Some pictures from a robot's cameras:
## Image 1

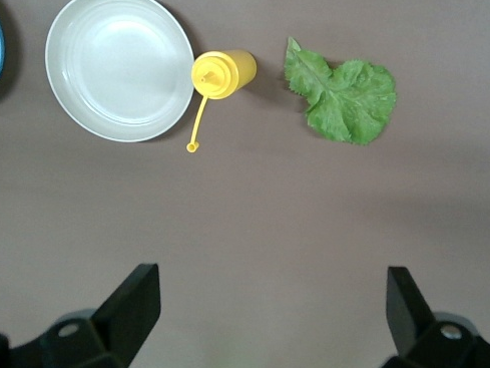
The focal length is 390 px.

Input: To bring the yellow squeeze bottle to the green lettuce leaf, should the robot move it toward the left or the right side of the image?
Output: Right
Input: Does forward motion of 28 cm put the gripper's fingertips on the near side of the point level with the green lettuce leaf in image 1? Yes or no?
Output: Yes
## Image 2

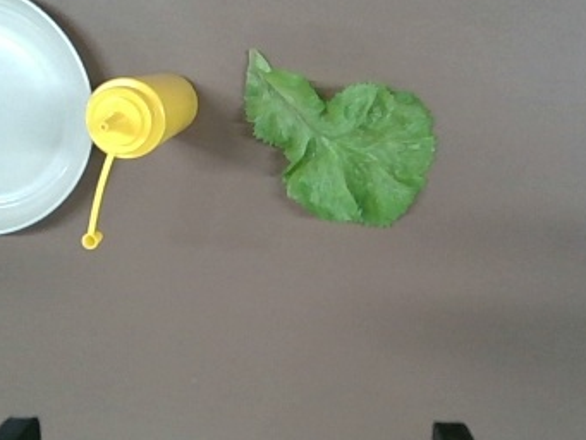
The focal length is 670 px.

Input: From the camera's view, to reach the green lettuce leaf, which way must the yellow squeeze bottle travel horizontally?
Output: Right
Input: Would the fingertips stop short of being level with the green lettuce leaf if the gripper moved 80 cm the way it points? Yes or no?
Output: No
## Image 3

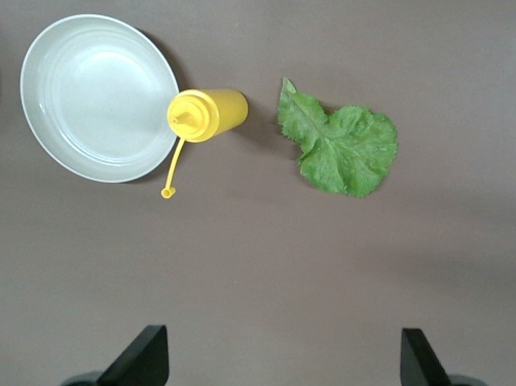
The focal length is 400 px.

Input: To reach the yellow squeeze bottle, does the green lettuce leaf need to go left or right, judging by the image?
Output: Left
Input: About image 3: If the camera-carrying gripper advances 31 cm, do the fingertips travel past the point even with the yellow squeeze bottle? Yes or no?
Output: Yes
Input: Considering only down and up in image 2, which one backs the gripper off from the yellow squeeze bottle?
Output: Down
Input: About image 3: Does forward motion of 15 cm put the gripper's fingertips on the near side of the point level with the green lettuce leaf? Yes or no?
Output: Yes
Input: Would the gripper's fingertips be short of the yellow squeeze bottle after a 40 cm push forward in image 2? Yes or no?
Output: No
